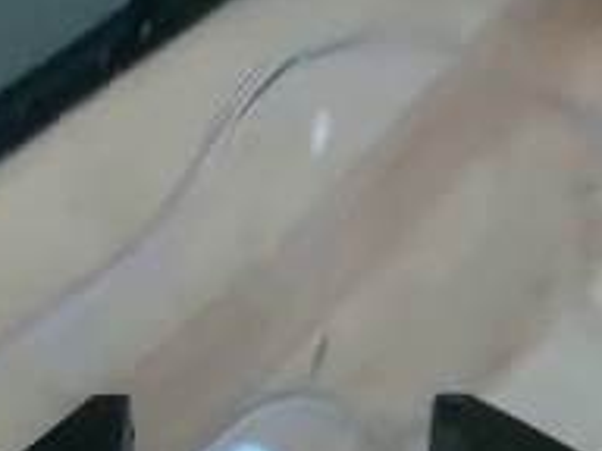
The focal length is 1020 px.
1. Please tell me whether the surface at (45, 173) or the surface at (76, 10) is farther from the camera.
the surface at (76, 10)
2. Please tell me whether the surface at (67, 383) or the surface at (217, 151) is farther from the camera.
the surface at (217, 151)
3. Give me the depth of the surface at (327, 361).
about 257mm
4. How far off is the surface at (559, 427) from whoever took this picture?
about 254mm
5. In this picture, how far from the camera is the surface at (434, 355)?
about 261mm
